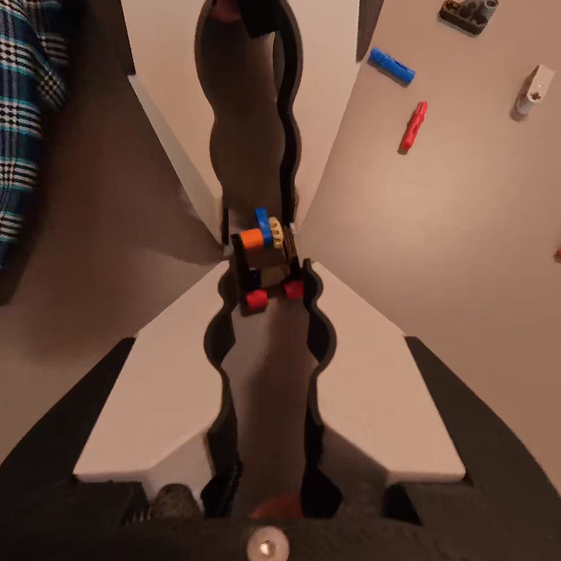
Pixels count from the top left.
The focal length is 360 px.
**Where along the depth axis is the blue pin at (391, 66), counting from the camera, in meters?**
Maybe 0.178m.

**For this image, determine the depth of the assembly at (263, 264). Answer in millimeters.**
Close to 147mm.

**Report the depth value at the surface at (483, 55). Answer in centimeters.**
18.6cm from the camera.

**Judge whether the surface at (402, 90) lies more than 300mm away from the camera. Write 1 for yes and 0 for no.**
0

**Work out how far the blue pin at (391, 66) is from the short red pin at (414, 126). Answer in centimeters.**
About 3.4cm, straight-line.

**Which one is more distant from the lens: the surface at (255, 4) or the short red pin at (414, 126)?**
I think the short red pin at (414, 126).

